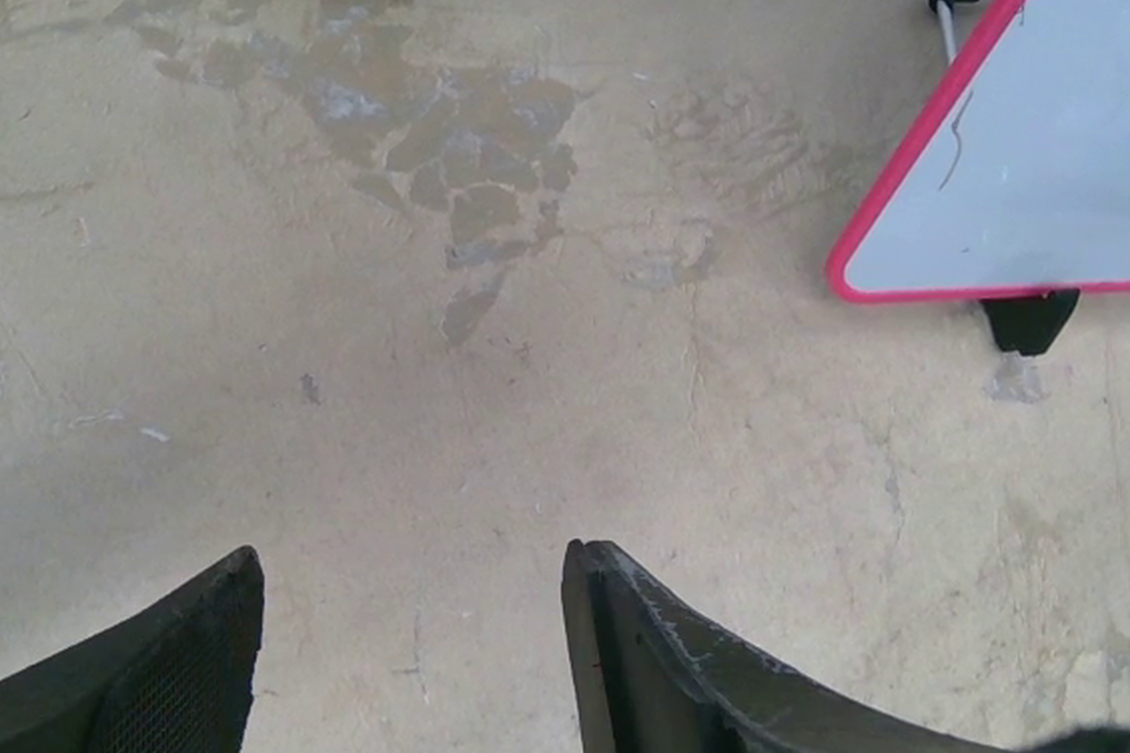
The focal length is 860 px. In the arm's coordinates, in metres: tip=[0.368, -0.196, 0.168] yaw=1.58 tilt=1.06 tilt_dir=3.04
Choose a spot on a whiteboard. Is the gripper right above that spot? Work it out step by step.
Whiteboard: at (1100, 161)
Spot straight below the gripper: (355, 573)
Error right in the image ≈ 0.241 m
Error up in the image ≈ 0.139 m
Image right, in the arm's axes = (cos(yaw), sin(yaw)) = (cos(1.58), sin(1.58)) = (-0.009, 1.000)
Image up, in the arm's axes = (-sin(yaw), cos(yaw)) = (-1.000, -0.009)
Move = error right × image right + error up × image up = 0.241 × (-0.009, 1.000) + 0.139 × (-1.000, -0.009) = (-0.141, 0.240) m
Target = tip + move = (0.368, -0.196) + (-0.141, 0.240) = (0.227, 0.044) m
Distance to move = √((-0.141)² + 0.240²) = 0.278 m
Lined up (within 0.02 m)? 0.278 ≥ 0.02, so no
